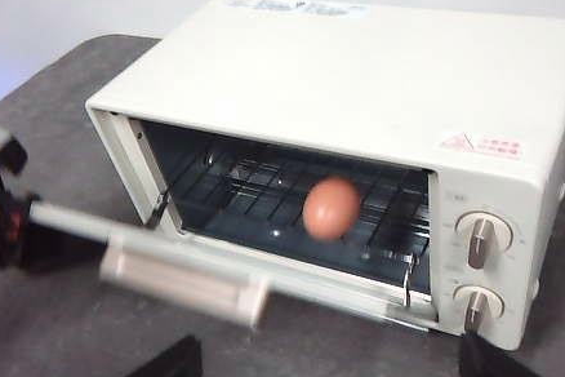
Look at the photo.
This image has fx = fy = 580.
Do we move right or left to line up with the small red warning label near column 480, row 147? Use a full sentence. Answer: Horizontally, the small red warning label near column 480, row 147 is offset from the gripper to the right.
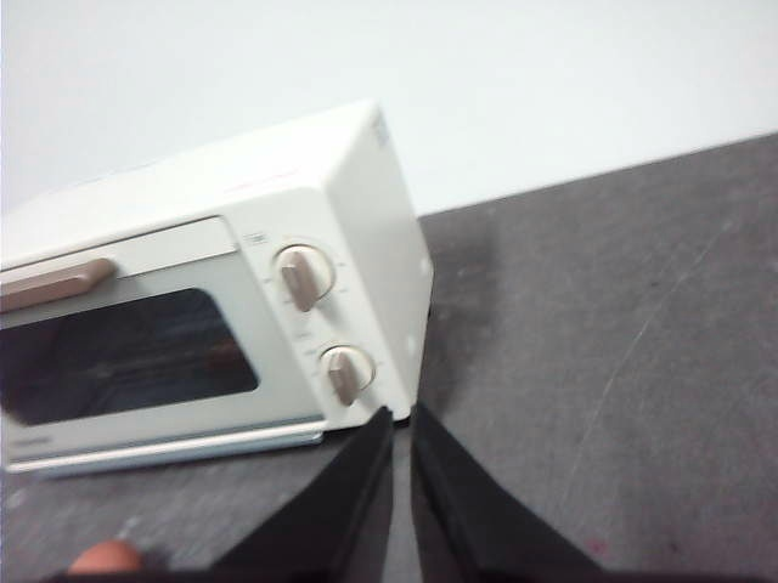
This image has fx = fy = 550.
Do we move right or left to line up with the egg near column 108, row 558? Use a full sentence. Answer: Horizontally, the egg near column 108, row 558 is offset from the gripper to the left.
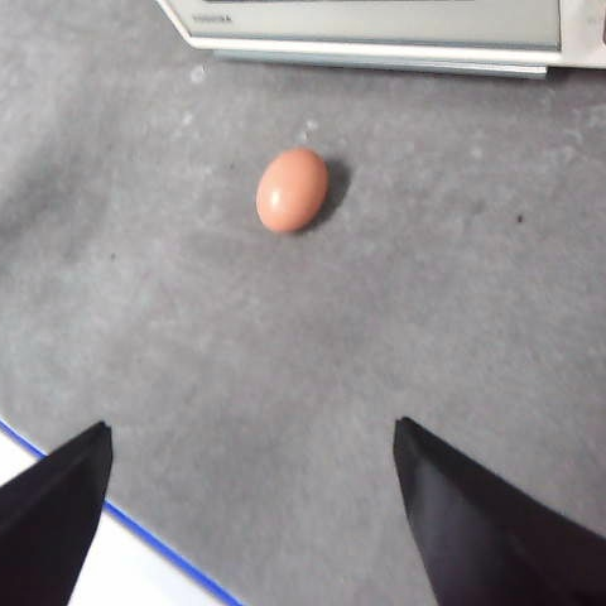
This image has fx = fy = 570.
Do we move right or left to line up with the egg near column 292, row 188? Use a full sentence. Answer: Horizontally, the egg near column 292, row 188 is offset from the gripper to the right.
